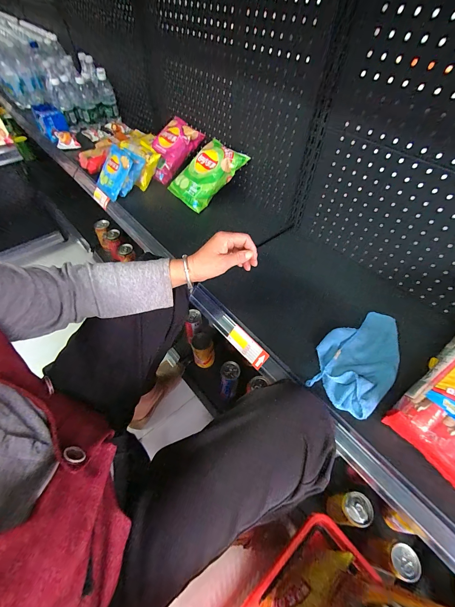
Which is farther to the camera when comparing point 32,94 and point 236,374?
point 32,94

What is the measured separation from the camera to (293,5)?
46.6 cm

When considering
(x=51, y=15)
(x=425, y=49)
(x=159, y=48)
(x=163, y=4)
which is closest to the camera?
(x=425, y=49)

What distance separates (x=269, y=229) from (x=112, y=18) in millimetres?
864

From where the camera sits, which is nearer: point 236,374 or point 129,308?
point 129,308

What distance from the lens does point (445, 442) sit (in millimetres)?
353

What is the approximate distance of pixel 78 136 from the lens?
987 millimetres

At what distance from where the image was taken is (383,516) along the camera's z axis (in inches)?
22.71

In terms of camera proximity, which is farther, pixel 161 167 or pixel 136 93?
pixel 136 93

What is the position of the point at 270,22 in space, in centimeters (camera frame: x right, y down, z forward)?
(8.2, -53.4, 49.8)

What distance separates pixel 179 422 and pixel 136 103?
46.10 inches

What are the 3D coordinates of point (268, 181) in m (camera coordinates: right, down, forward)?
(0.115, -0.340, 0.732)

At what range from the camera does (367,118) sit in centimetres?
48.4

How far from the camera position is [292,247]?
73.2 cm

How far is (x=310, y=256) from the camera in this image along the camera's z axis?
71.5 centimetres

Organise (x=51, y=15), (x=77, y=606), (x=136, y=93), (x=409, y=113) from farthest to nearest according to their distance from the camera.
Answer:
(x=51, y=15) > (x=136, y=93) > (x=409, y=113) > (x=77, y=606)

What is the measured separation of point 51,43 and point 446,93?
59.94 inches

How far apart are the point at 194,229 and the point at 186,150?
244 millimetres

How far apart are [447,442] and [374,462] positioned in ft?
0.342

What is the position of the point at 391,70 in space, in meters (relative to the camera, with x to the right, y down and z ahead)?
(0.262, -0.373, 0.419)

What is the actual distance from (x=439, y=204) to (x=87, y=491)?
0.676 meters

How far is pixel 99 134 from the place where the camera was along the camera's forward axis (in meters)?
0.982

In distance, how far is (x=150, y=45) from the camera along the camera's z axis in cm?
79.9
